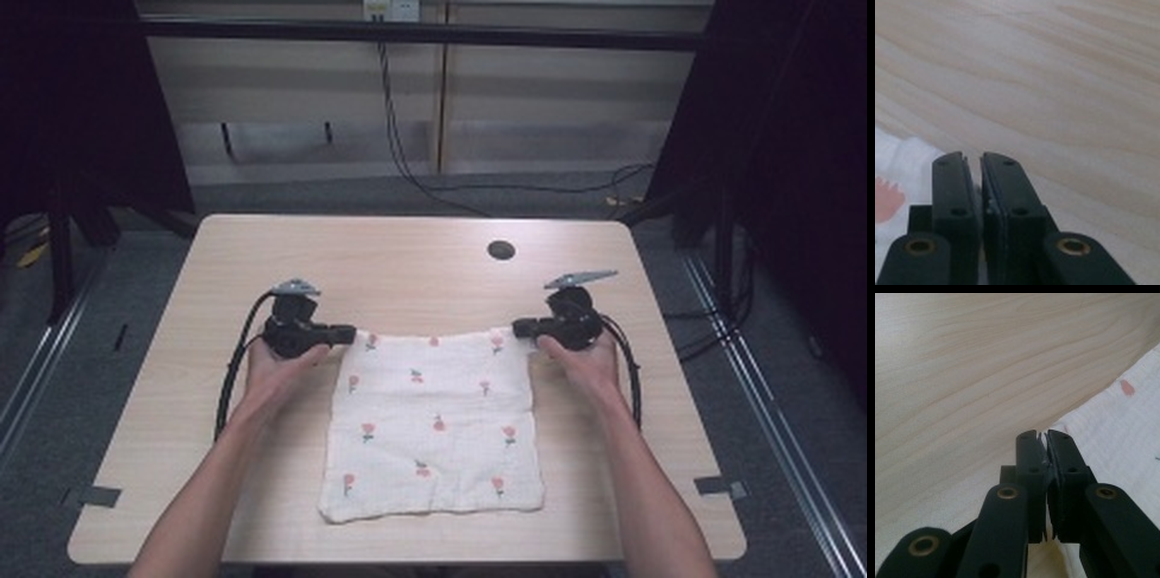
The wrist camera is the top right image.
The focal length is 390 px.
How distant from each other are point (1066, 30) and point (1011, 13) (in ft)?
0.093

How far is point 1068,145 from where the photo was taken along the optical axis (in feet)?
0.494

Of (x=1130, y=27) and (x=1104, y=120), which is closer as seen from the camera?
(x=1104, y=120)

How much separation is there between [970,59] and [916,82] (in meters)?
0.026

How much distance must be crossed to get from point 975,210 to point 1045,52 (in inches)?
4.33

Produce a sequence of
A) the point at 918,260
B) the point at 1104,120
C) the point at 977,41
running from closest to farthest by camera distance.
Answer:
the point at 918,260, the point at 1104,120, the point at 977,41

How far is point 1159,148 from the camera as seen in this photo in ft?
0.489

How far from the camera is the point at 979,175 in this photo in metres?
0.137

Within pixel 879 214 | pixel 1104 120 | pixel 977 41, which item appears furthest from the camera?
pixel 977 41

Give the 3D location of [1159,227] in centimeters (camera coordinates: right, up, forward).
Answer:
(4.4, -2.7, 13.4)

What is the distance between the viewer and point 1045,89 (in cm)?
16.4

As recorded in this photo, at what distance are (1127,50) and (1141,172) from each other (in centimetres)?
5.7

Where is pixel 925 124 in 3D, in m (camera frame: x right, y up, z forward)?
(-0.038, 0.008, 0.157)

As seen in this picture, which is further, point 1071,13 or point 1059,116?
point 1071,13

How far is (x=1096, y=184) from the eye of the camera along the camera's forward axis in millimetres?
142

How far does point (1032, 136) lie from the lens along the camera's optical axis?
0.501 feet

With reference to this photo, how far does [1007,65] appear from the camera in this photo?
17.2cm

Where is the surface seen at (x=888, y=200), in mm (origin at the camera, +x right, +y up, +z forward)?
(-47, -21, 135)

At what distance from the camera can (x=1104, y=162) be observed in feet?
0.479

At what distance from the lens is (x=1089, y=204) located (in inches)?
5.43

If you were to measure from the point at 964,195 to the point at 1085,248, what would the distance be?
0.028m

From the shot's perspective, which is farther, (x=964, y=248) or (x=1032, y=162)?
(x=1032, y=162)
